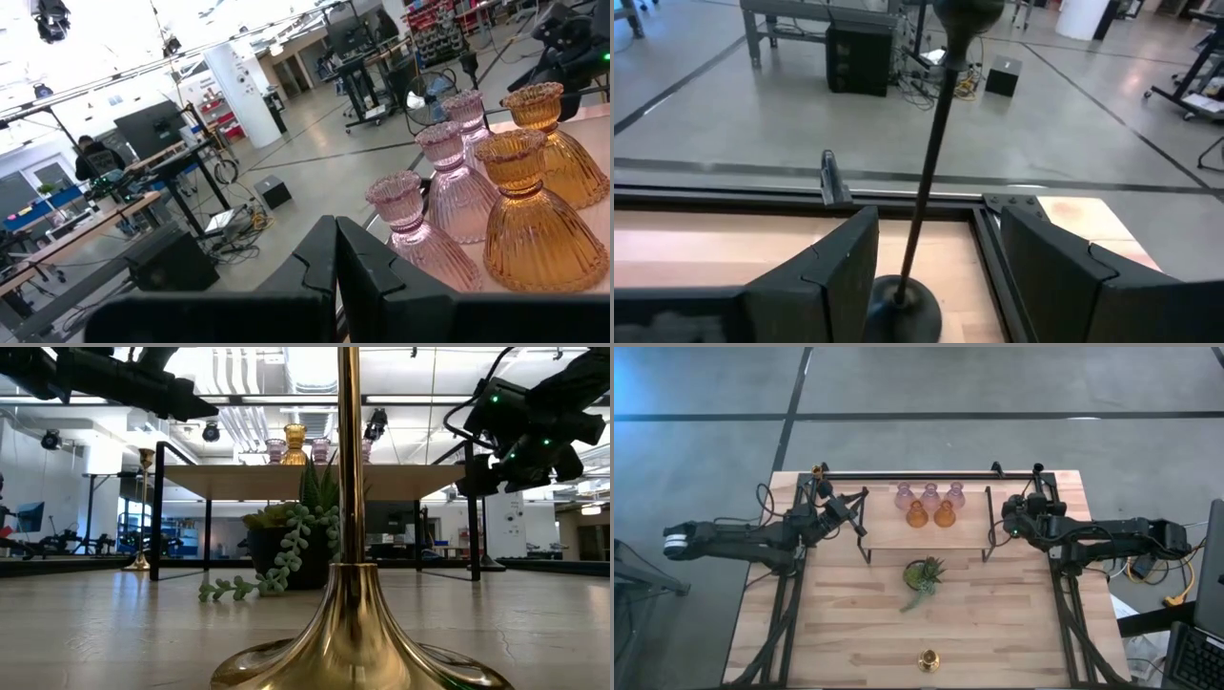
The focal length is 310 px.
Forward gap along the tool axis between gripper tips and the black slim-stemmed candle stick holder located at (x=923, y=191)?
A. 42 millimetres
B. 95 millimetres
C. 63 millimetres
A
lateral offset of the black slim-stemmed candle stick holder located at (x=923, y=191) from the gripper fingers?
7 millimetres left
